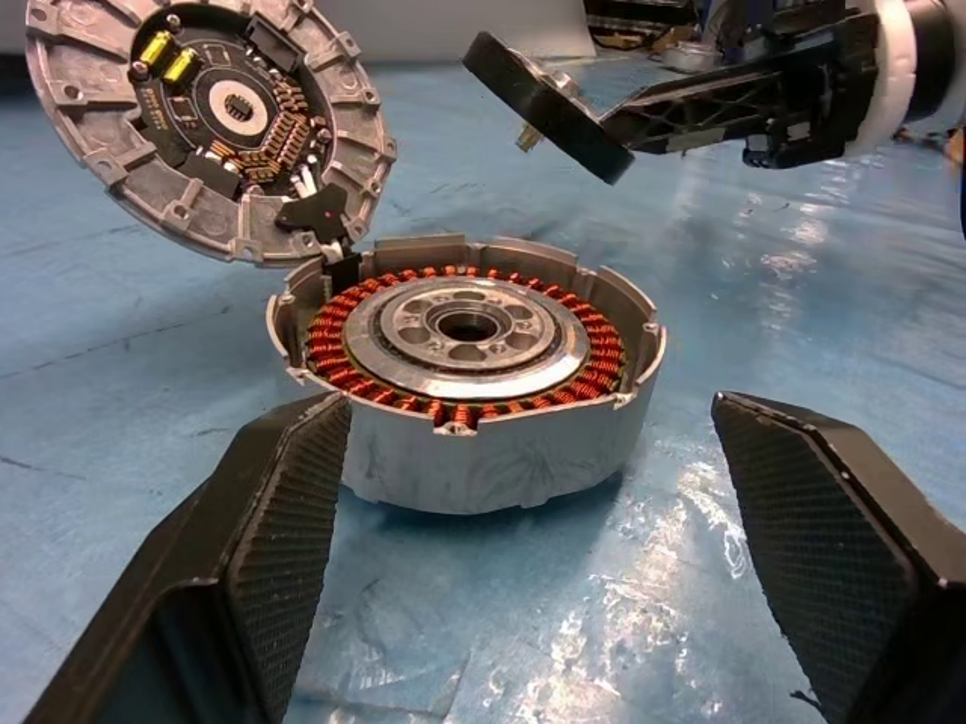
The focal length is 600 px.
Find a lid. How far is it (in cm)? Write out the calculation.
Position in the image: (227, 116)
Edges: (59, 132), (387, 132)
Span in the image = 387 − 59 = 328 px
Real span ≈ 8.9 cm
Distance from the camera = focal length × real span ÷ span in the image = 600 × 8.9 ÷ 328 = 16.3 cm
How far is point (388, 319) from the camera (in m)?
0.15
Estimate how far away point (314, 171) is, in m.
0.17
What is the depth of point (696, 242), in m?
0.30
